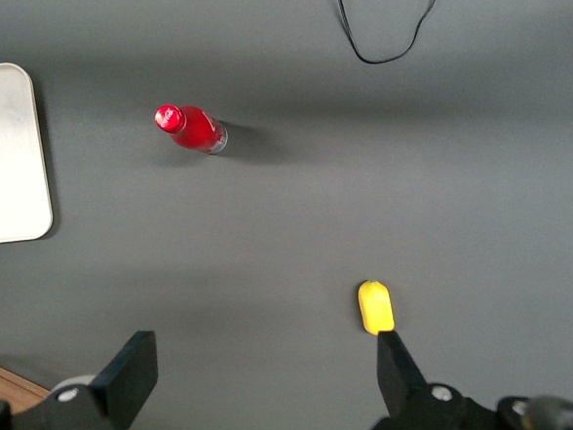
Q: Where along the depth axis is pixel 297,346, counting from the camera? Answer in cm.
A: 64
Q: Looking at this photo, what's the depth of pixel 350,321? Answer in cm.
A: 63
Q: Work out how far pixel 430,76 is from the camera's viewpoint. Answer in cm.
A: 58
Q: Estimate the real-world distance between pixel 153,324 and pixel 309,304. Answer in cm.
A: 26
